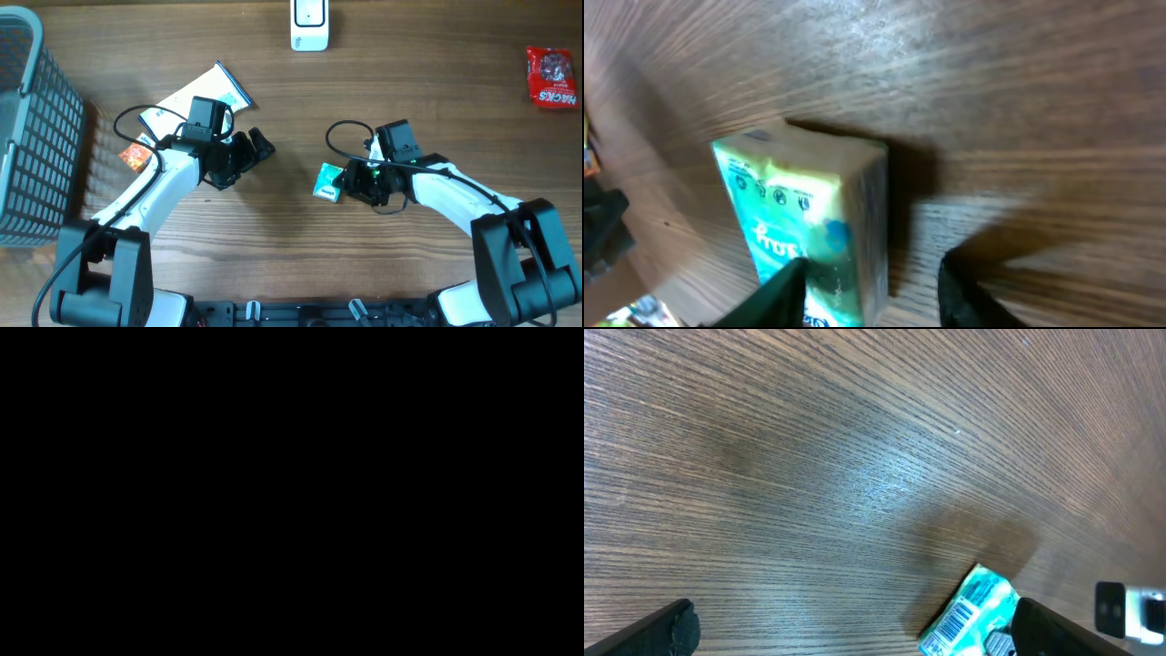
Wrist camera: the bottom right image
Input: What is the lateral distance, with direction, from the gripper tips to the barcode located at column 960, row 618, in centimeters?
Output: Right: 7.1 cm.
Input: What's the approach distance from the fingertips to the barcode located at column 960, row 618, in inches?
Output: 3.3 in.
